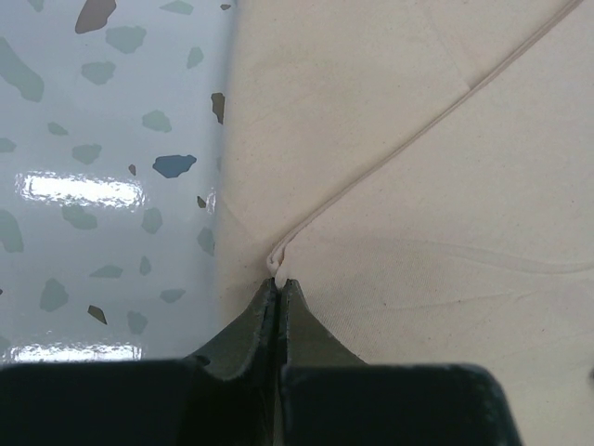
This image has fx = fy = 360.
the spot at x=16, y=236 distance from lens = 155 millimetres
the spot at x=135, y=326 distance from lens = 167 millimetres
the spot at x=487, y=324 distance from lens = 199 millimetres
the spot at x=535, y=103 distance from lens = 213 millimetres
